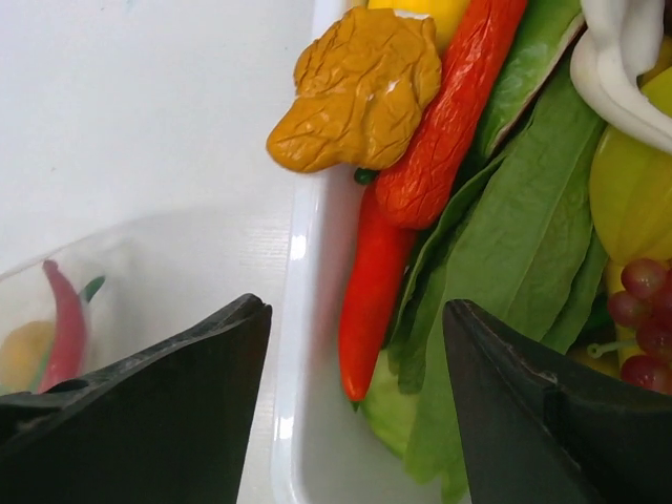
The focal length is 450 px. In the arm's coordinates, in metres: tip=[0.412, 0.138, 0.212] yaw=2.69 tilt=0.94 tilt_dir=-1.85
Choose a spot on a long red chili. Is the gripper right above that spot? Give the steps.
Long red chili: pixel (385, 242)
Where the gripper would land: (393, 294)
Offset right in the picture ≈ -0.005 m
Offset up in the picture ≈ 0.027 m
Picture right, in the arm's axes = (cos(yaw), sin(yaw)) = (cos(2.69), sin(2.69)) = (-0.900, 0.436)
Picture up, in the arm's axes = (-sin(yaw), cos(yaw)) = (-0.436, -0.900)
Move = offset right × picture right + offset up × picture up = -0.005 × (-0.900, 0.436) + 0.027 × (-0.436, -0.900) = (-0.007, -0.026) m
Goal = tip + move = (0.412, 0.138) + (-0.007, -0.026) = (0.405, 0.112) m
Length of the move = √((-0.007)² + (-0.026)²) = 0.027 m
Lined up (within 0.02 m)? 0.027 ≥ 0.02, so no
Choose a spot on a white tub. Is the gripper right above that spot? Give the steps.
White tub: pixel (336, 467)
Where the gripper would land: (393, 294)
Offset right in the picture ≈ -0.030 m
Offset up in the picture ≈ -0.089 m
Picture right, in the arm's axes = (cos(yaw), sin(yaw)) = (cos(2.69), sin(2.69)) = (-0.900, 0.436)
Picture up, in the arm's axes = (-sin(yaw), cos(yaw)) = (-0.436, -0.900)
Move = offset right × picture right + offset up × picture up = -0.030 × (-0.900, 0.436) + (-0.089) × (-0.436, -0.900) = (0.066, 0.067) m
Goal = tip + move = (0.412, 0.138) + (0.066, 0.067) = (0.478, 0.205) m
Length of the move = √(0.066² + 0.067²) = 0.094 m
Lined up (within 0.02 m)? 0.094 ≥ 0.02, so no
